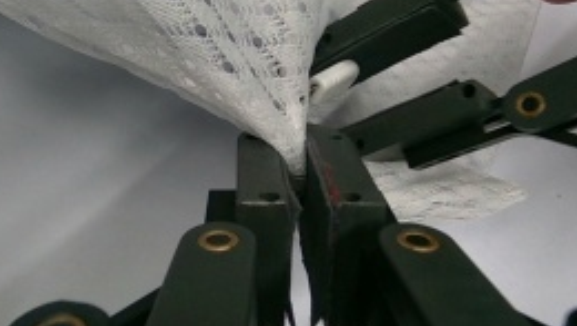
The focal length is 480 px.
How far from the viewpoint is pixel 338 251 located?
0.071 meters

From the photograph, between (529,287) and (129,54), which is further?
(529,287)

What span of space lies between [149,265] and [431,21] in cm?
9.4

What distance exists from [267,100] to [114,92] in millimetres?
73

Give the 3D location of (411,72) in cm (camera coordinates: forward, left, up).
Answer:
(16.7, -4.1, 3.1)

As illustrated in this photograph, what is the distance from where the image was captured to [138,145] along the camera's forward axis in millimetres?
135

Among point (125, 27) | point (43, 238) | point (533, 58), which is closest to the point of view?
point (125, 27)

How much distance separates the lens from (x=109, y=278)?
0.405 feet

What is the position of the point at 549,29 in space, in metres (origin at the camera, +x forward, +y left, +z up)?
(0.197, -0.102, 0.053)

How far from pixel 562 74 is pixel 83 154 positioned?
0.116 meters

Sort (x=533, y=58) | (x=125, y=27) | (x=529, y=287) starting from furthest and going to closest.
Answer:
(x=533, y=58) > (x=529, y=287) > (x=125, y=27)

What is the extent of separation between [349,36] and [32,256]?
3.88 inches

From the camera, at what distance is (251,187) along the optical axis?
0.075 meters

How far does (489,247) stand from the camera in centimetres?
16.0

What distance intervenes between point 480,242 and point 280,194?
108mm

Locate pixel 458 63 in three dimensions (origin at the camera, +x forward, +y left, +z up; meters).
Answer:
(0.174, -0.059, 0.035)

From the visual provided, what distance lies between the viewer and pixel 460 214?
150mm

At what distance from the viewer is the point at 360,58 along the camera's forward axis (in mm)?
124

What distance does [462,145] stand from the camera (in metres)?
0.117

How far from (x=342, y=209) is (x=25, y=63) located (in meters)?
0.110

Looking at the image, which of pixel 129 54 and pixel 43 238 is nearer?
pixel 129 54

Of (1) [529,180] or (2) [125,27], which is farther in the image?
(1) [529,180]

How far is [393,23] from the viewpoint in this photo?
116mm
